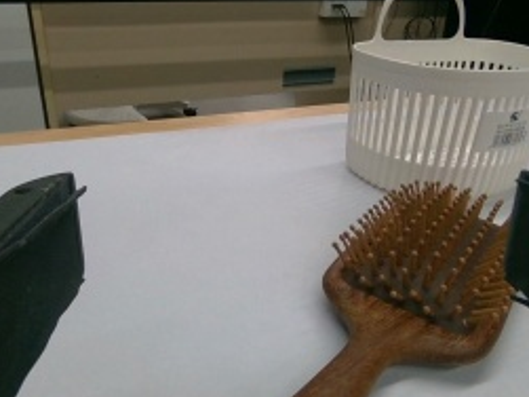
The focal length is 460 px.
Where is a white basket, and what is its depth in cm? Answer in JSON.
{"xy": [452, 96], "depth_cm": 30.3}
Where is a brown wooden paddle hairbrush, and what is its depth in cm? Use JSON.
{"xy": [418, 288], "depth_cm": 21.4}
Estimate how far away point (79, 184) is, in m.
0.353
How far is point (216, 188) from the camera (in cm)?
35.1
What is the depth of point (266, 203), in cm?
33.3
